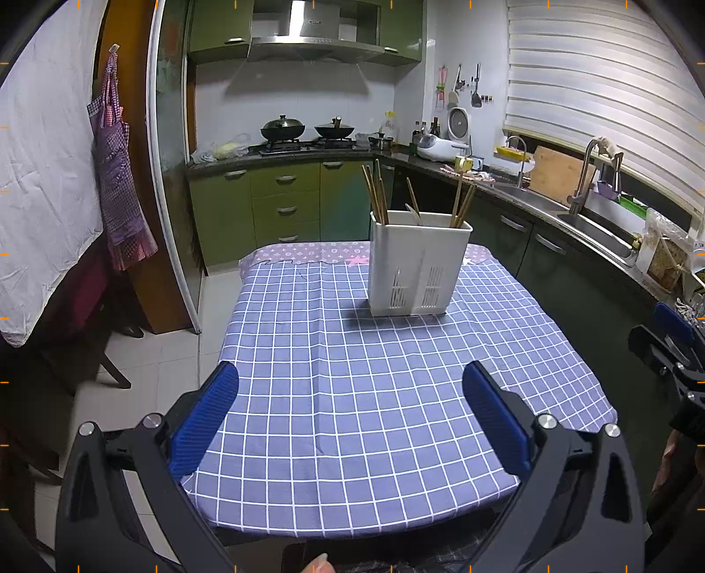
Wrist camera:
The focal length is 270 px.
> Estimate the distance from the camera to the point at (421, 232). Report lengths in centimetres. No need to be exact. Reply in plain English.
The point at (421, 232) appears at a camera distance of 35cm.
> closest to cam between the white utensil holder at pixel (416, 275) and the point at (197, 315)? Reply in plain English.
Comparing the white utensil holder at pixel (416, 275) with the point at (197, 315), the nearer to the camera is the white utensil holder at pixel (416, 275).
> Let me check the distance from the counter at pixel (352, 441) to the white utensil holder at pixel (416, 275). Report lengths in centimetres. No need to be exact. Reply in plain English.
The real-world distance between the counter at pixel (352, 441) and the white utensil holder at pixel (416, 275) is approximately 25cm.
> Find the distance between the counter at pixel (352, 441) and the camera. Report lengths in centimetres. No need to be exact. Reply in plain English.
The counter at pixel (352, 441) is at a depth of 26cm.
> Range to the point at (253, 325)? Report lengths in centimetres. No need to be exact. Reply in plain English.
Measured from the camera, the point at (253, 325) is 41cm away.
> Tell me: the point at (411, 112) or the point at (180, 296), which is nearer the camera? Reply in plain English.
Between the point at (411, 112) and the point at (180, 296), the one more in the foreground is the point at (180, 296).
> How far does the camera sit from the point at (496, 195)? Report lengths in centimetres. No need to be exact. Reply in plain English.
The distance from the camera to the point at (496, 195) comes out to 95cm.
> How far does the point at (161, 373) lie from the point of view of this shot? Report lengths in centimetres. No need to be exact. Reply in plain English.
The distance between the lens and the point at (161, 373) is 109cm.
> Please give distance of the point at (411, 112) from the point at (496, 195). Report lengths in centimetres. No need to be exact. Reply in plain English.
The straight-line distance between the point at (411, 112) and the point at (496, 195) is 146cm.
